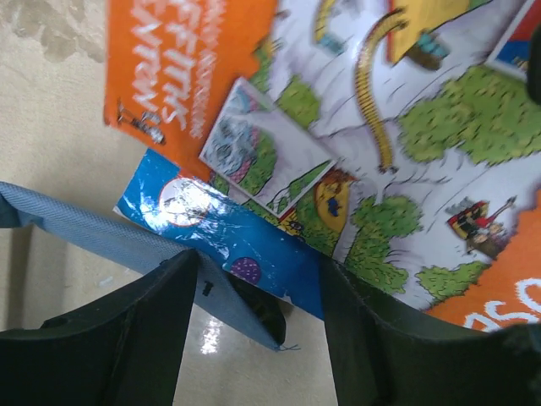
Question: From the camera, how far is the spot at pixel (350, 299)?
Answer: 0.094 meters.

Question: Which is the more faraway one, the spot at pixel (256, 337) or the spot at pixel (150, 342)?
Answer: The spot at pixel (256, 337) is deeper.

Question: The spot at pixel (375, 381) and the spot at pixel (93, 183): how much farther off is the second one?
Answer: Roughly 0.107 meters.

